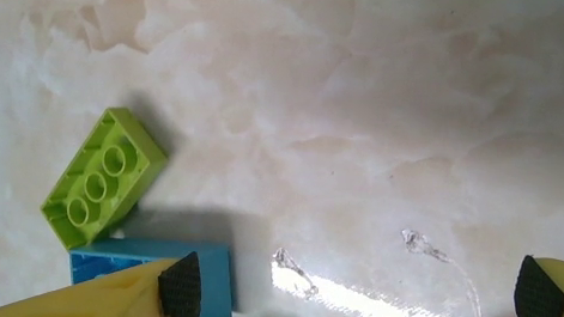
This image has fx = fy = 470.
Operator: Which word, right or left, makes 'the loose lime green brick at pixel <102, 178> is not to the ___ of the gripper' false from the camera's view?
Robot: left
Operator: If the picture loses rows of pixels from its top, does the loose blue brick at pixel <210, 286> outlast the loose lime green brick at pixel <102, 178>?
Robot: yes
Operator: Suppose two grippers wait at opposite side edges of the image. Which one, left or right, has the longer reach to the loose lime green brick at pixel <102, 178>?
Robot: right
